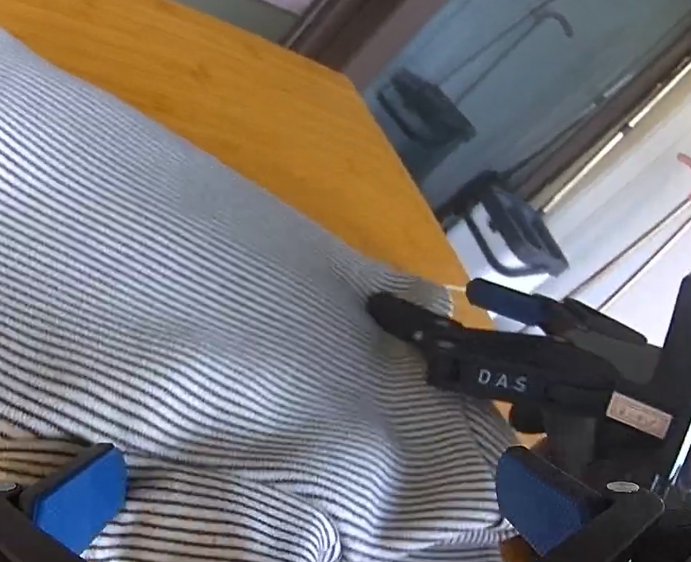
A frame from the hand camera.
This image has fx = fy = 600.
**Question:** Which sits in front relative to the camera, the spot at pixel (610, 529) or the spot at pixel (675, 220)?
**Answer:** The spot at pixel (610, 529).

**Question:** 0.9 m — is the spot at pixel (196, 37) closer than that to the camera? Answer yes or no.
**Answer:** Yes.

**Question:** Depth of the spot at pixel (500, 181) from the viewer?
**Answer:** 1.57 m.

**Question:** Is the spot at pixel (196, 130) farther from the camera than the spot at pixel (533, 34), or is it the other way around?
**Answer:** The spot at pixel (533, 34).

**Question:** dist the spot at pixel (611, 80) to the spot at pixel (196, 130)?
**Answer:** 1.37 m.

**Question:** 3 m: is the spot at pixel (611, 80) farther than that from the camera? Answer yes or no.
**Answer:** No.

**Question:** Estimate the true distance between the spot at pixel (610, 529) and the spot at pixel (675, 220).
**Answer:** 1.42 m.

